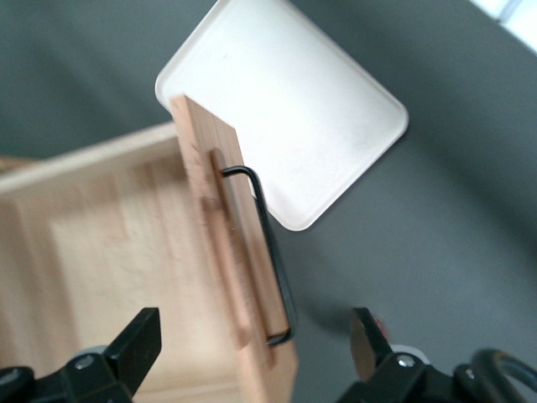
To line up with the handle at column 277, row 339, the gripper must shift right.
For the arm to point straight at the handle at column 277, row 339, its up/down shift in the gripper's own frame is 6 cm down.
